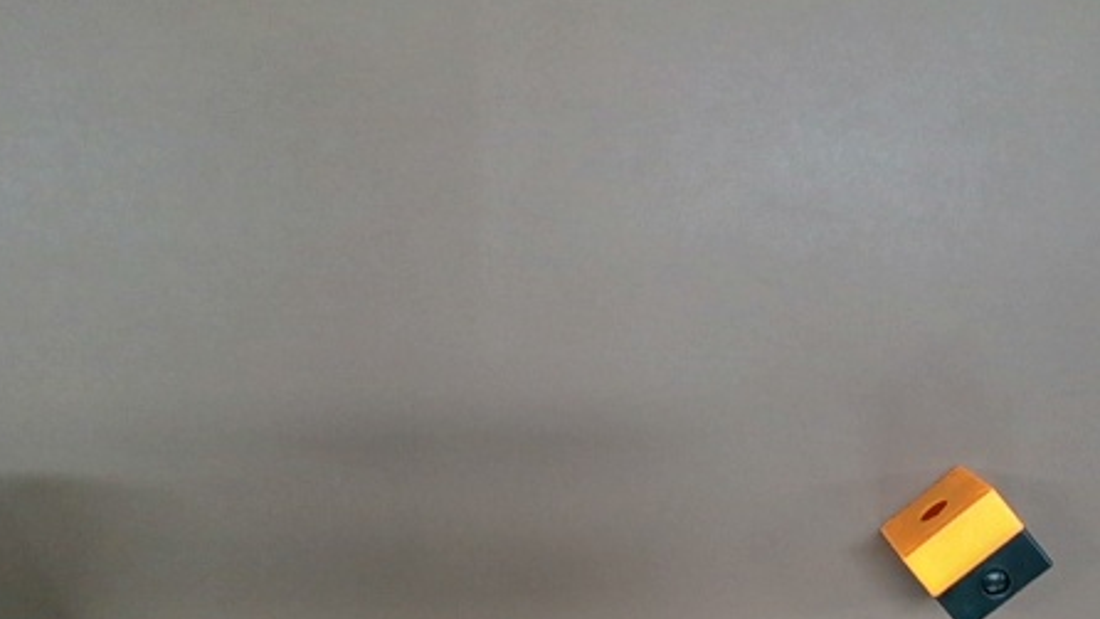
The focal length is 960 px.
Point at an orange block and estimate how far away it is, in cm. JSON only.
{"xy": [958, 519], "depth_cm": 59.1}
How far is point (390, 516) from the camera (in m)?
0.669
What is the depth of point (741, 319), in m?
0.642
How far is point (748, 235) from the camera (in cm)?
63.1
